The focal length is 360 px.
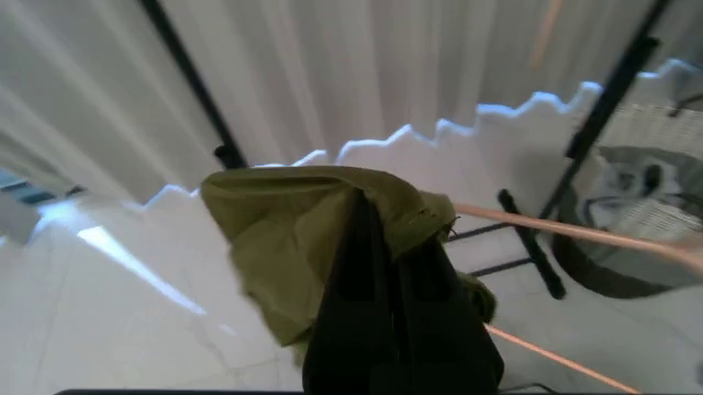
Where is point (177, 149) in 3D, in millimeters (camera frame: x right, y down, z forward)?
(-648, -184, 1322)

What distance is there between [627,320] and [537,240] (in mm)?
322

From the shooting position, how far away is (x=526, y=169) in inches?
53.43

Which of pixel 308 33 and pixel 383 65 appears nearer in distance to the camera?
pixel 308 33

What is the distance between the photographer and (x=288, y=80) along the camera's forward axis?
3.885 feet

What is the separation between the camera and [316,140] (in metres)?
1.413

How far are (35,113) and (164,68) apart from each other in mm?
421

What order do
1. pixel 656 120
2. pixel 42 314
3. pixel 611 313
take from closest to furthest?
pixel 656 120, pixel 611 313, pixel 42 314

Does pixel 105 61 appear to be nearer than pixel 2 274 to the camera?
Yes

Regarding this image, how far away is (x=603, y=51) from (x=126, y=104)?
5.550ft

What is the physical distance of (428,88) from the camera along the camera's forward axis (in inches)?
50.88

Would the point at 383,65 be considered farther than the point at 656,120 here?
Yes

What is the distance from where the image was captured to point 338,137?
1433mm

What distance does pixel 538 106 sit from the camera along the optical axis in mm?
1509

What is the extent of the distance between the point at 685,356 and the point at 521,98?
1000 mm

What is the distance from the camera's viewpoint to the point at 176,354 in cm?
113.0

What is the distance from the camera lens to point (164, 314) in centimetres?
121.0

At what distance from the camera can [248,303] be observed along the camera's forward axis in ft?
3.927

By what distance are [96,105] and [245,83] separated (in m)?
0.481

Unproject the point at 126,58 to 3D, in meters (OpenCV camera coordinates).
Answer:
(-0.641, -0.402, 1.005)

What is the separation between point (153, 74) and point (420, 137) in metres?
0.994

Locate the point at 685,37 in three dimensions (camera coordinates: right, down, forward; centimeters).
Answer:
(131.3, -63.5, 139.4)

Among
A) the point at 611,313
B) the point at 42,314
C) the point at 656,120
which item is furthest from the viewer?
the point at 42,314
